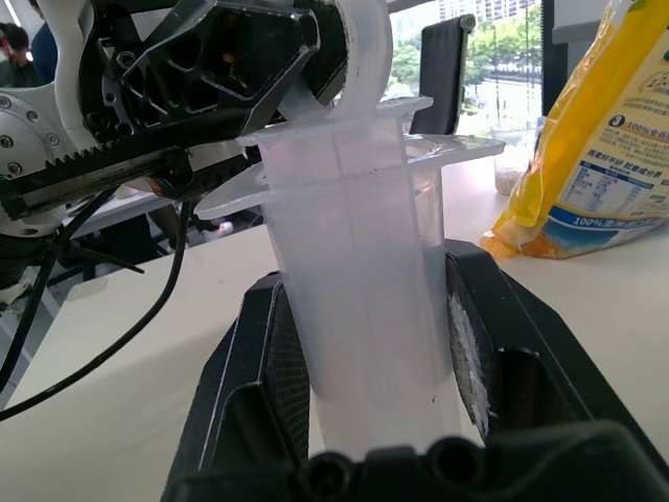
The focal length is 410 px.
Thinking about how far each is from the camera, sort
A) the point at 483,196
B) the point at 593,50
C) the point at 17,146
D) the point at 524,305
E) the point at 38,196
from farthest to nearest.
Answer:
1. the point at 483,196
2. the point at 593,50
3. the point at 17,146
4. the point at 38,196
5. the point at 524,305

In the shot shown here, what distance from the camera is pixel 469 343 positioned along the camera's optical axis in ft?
0.23

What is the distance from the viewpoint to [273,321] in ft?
0.25

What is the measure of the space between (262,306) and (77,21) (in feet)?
0.34

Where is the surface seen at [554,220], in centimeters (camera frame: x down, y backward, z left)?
(-2.5, -35.1, -19.2)

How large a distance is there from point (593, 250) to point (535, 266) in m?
0.06

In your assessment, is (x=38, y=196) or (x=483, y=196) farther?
(x=483, y=196)

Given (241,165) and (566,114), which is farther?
(566,114)

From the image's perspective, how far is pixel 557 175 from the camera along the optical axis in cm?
33.1

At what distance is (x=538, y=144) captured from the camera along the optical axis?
345mm

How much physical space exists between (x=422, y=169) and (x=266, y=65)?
3.7cm

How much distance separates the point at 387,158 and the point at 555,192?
0.32 metres

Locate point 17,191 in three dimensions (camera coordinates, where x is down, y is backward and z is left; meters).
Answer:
(-0.015, -0.105, 0.079)

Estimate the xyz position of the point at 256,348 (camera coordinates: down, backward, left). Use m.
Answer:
(0.016, -0.068, 0.012)

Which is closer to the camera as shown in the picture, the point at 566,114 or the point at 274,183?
the point at 274,183

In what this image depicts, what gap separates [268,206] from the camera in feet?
0.26

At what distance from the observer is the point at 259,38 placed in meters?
0.08

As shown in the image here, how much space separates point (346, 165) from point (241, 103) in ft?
0.11

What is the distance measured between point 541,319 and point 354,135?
0.04 m

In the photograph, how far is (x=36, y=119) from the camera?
178 mm

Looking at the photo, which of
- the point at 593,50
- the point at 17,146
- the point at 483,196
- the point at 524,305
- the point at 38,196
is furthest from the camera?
the point at 483,196

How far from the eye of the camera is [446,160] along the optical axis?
0.239 ft

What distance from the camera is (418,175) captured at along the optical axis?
0.240 feet
